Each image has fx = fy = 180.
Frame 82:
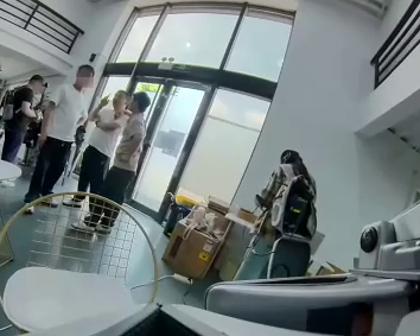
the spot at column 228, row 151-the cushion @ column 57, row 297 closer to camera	The cushion @ column 57, row 297
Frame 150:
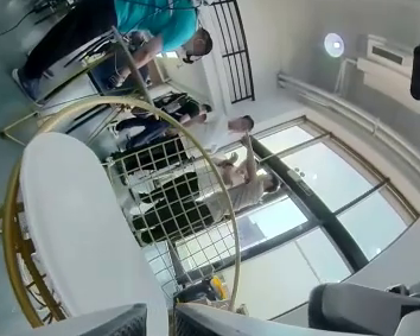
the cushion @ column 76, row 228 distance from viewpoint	0.16 meters
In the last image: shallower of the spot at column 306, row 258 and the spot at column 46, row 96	The spot at column 46, row 96
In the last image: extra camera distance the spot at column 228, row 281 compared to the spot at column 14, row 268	2.12 meters
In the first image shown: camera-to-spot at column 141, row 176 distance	2.96 meters
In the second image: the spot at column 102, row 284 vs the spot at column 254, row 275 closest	The spot at column 102, row 284
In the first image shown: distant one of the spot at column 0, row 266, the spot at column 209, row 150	The spot at column 209, row 150
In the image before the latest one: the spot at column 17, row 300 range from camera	0.19 meters
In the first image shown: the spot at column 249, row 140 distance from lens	2.78 meters
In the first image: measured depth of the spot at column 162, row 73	3.18 meters
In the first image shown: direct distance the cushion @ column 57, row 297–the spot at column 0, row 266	0.87 meters
